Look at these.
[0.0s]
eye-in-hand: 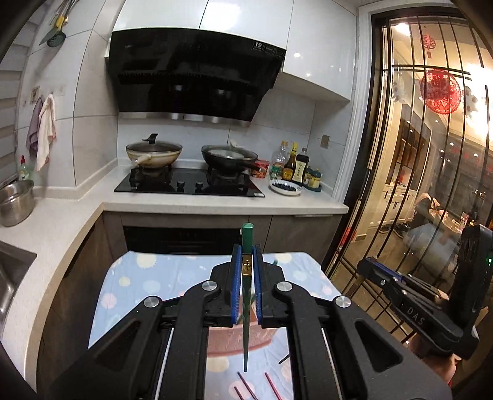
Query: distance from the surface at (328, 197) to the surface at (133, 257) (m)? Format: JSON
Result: {"estimate_m": 1.148}
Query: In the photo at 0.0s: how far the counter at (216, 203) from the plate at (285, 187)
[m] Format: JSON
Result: {"estimate_m": 0.465}
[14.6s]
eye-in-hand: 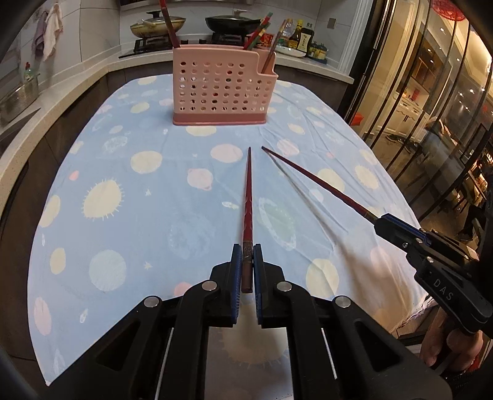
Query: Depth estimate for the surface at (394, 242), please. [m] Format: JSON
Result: {"estimate_m": 0.127}
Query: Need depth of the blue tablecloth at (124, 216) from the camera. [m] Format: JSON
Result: {"estimate_m": 0.189}
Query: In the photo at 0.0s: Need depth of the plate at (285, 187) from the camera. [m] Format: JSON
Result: {"estimate_m": 1.102}
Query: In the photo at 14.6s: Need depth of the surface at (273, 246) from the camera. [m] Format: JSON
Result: {"estimate_m": 0.201}
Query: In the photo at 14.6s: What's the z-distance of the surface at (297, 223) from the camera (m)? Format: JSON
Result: {"estimate_m": 0.225}
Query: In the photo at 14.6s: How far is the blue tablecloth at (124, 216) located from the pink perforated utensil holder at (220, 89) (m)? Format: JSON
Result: {"estimate_m": 0.245}
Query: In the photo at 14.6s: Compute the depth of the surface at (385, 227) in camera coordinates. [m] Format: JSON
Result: {"estimate_m": 0.140}
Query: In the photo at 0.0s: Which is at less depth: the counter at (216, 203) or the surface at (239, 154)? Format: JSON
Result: {"estimate": "counter at (216, 203)"}
